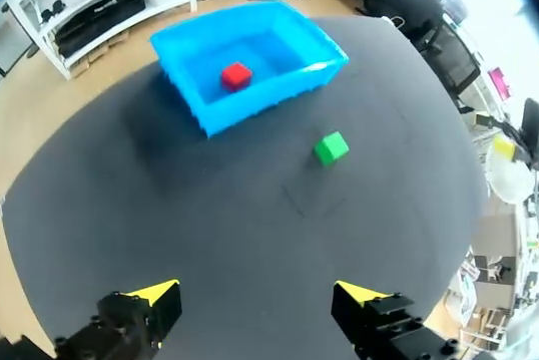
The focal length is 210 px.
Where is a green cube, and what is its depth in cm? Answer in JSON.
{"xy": [331, 147], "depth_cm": 24.5}
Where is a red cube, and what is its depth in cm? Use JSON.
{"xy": [235, 75], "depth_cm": 23.3}
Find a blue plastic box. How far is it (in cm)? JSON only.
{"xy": [209, 107], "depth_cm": 18.5}
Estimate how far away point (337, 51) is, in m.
0.224
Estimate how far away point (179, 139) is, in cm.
25.0
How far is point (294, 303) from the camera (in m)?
0.247
